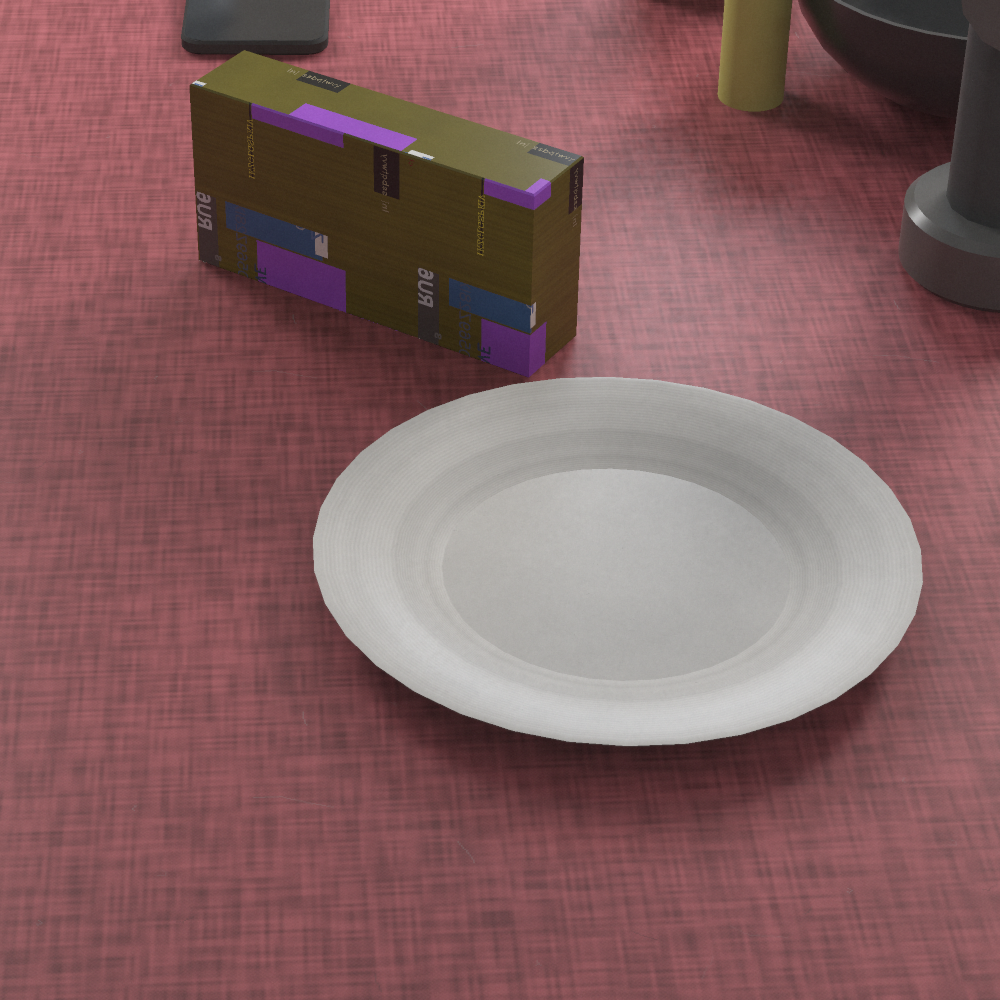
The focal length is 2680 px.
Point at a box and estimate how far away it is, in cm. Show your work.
Location: (388, 210)
Opposite edges: (193, 153), (578, 274)
Span in the image = √((578 − 193)² + (274 − 153)²) = 404 px
Real span ≈ 18.6 cm
Distance from the camera = focal length × real span / span in the image = 2680 × 18.6 / 404 = 123.4 cm
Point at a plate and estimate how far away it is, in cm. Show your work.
Location: (617, 561)
Opposite edges: (314, 561), (921, 561)
Span in the image = 921 − 314 = 607 px
Real span ≈ 23.6 cm
Distance from the camera = focal length × real span / span in the image = 2680 × 23.6 / 607 = 104.2 cm
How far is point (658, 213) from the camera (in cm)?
128.9
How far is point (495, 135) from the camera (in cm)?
115.7
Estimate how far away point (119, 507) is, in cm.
108.8
